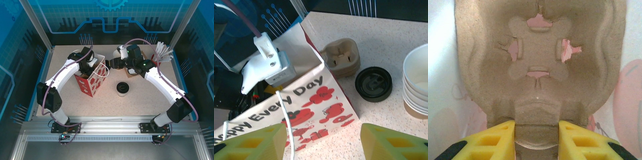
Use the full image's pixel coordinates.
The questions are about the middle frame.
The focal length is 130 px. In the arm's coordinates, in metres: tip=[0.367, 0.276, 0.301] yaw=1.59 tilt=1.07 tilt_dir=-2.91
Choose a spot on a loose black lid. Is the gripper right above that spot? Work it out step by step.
Loose black lid: pixel (373, 83)
Spot straight below the gripper: (366, 153)
Gap right in the picture ≈ 0.053 m
Gap up in the picture ≈ 0.162 m
Picture right, in the arm's axes = (cos(yaw), sin(yaw)) = (cos(1.59), sin(1.59)) = (-0.019, 1.000)
Picture up, in the arm's axes = (-sin(yaw), cos(yaw)) = (-1.000, -0.019)
Move = gap right × picture right + gap up × picture up = 0.053 × (-0.019, 1.000) + 0.162 × (-1.000, -0.019) = (-0.163, 0.050) m
Target = tip + move = (0.367, 0.276) + (-0.163, 0.050) = (0.204, 0.326) m
Distance to move = √((-0.163)² + 0.050²) = 0.170 m
Lined up (within 0.02 m)? 0.170 ≥ 0.02, so no
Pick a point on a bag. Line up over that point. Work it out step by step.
Bag: pixel (314, 96)
Spot straight below the gripper: (366, 153)
Gap right in the picture ≈ -0.041 m
Gap up in the picture ≈ 0.066 m
Picture right, in the arm's axes = (cos(yaw), sin(yaw)) = (cos(1.59), sin(1.59)) = (-0.019, 1.000)
Picture up, in the arm's axes = (-sin(yaw), cos(yaw)) = (-1.000, -0.019)
Move = gap right × picture right + gap up × picture up = -0.041 × (-0.019, 1.000) + 0.066 × (-1.000, -0.019) = (-0.065, -0.042) m
Target = tip + move = (0.367, 0.276) + (-0.065, -0.042) = (0.302, 0.234) m
Distance to move = √((-0.065)² + (-0.042)²) = 0.077 m
Lined up already (within 0.02 m)? 0.077 ≥ 0.02, so no
